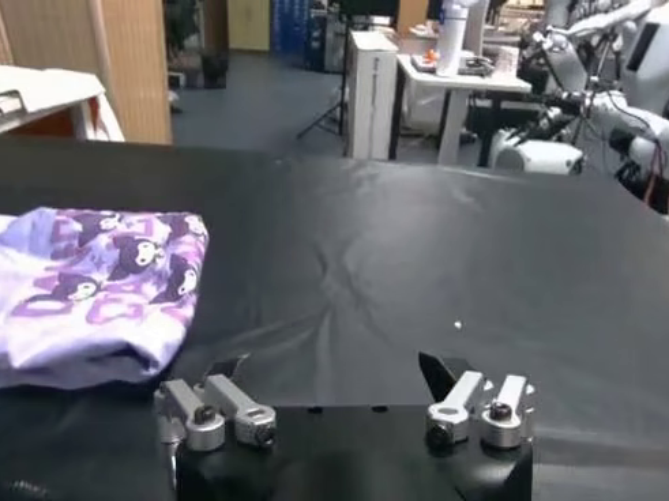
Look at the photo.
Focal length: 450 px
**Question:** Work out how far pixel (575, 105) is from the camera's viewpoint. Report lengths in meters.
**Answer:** 1.50 meters

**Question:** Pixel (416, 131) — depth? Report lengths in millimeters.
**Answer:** 3573 millimeters

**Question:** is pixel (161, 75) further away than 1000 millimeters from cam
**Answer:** Yes

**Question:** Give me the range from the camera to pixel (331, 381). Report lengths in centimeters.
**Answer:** 32 centimeters

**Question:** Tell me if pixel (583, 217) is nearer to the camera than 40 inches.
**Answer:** Yes

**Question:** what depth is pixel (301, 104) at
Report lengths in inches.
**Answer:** 176 inches

